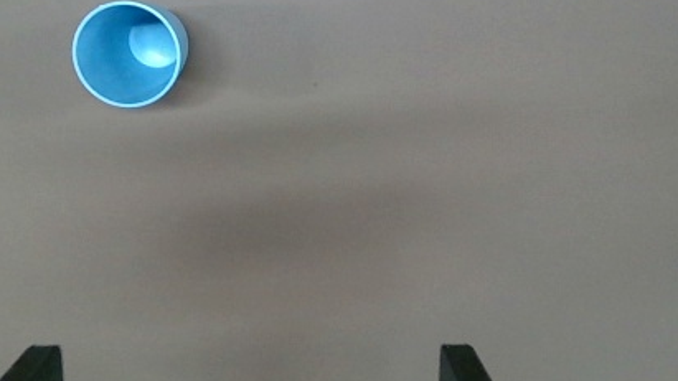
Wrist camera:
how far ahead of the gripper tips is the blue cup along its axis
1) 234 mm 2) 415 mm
2)
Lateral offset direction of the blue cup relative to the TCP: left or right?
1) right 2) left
2)
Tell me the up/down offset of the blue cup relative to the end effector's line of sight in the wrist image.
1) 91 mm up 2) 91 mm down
1)
